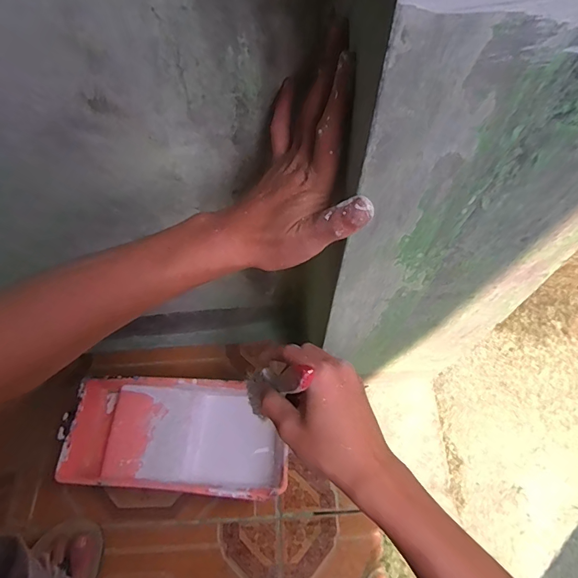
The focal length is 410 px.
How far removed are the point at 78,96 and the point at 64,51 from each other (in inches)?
1.42

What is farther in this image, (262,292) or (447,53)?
(262,292)

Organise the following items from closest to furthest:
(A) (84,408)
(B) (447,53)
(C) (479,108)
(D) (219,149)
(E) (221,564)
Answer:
(B) (447,53)
(C) (479,108)
(D) (219,149)
(E) (221,564)
(A) (84,408)

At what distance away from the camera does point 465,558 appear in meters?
0.266

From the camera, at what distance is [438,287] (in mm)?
382

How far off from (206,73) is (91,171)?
0.160m

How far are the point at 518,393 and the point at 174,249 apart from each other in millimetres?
672

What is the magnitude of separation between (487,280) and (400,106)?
22.7 centimetres

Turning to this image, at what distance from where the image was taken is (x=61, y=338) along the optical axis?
0.930 ft

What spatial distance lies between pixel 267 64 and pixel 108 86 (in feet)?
0.405

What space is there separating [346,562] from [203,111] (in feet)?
1.943

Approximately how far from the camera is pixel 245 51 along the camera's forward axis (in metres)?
0.305

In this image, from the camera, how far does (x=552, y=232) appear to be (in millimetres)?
313

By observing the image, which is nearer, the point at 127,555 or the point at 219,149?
the point at 219,149

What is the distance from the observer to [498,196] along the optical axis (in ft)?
0.899

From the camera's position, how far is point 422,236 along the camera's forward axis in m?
0.310

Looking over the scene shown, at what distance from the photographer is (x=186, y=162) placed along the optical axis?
0.392 meters

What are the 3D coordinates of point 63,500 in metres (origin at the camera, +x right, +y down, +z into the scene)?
(-0.335, 0.314, 0.611)

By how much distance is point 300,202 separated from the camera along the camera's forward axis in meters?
0.295

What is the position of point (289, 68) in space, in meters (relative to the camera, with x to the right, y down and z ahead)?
(0.000, -0.170, 0.318)

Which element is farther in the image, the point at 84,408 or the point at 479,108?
the point at 84,408

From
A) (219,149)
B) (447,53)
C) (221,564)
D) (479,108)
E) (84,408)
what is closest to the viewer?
(447,53)

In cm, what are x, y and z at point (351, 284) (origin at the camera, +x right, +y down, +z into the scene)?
(5.5, -0.4, 36.3)
